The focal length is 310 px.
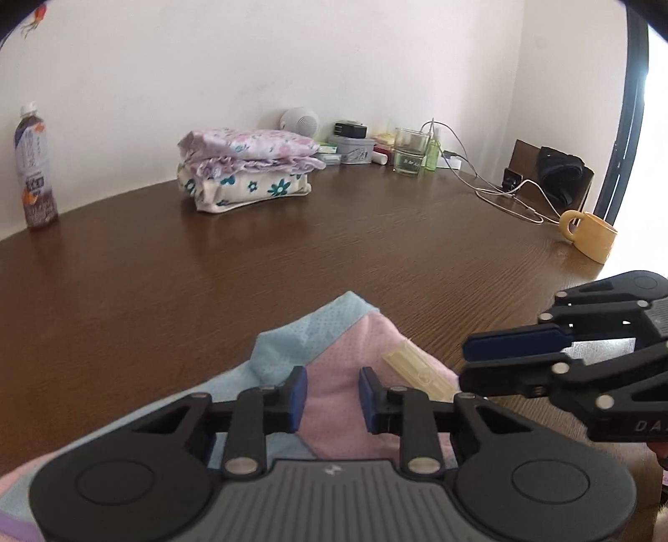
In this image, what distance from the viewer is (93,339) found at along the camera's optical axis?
7.26 inches

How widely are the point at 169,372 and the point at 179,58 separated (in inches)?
21.78

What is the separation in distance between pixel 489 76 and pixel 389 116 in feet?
2.267

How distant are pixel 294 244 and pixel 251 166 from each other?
0.139 meters

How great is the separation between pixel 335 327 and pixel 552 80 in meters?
1.718

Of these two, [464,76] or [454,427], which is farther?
[464,76]

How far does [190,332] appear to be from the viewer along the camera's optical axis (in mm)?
208

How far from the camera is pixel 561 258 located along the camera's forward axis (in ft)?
1.397

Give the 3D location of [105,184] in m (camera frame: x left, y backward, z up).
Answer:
(0.413, -0.423, 0.211)

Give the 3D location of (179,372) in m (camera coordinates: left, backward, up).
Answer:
(0.099, -0.179, -0.046)

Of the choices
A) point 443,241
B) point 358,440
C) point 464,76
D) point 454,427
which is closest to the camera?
point 454,427

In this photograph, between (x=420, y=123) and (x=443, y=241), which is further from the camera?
(x=420, y=123)

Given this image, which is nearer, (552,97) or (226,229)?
(226,229)

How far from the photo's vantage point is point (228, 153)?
334 mm

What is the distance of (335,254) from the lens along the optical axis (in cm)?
32.2

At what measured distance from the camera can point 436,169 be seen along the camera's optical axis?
810 mm

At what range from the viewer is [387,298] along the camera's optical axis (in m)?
0.269

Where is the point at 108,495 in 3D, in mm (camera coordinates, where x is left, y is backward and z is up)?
(43, -38, -37)

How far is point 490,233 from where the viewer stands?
446 millimetres

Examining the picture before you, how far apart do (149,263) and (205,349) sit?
0.141 metres

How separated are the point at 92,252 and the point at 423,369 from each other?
0.364m

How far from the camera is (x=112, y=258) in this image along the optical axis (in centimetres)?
27.4

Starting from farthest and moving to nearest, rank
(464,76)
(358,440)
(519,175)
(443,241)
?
(464,76) > (519,175) > (443,241) > (358,440)
